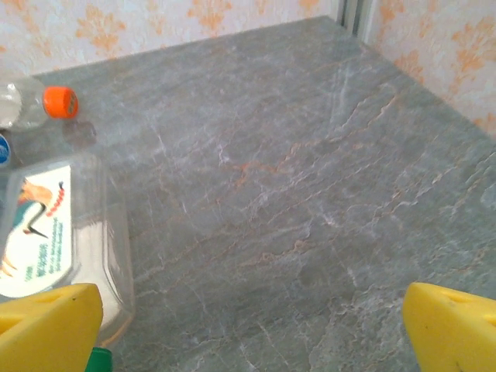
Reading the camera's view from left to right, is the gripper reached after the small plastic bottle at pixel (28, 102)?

Yes

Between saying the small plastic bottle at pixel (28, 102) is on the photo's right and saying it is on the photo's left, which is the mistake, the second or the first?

The first

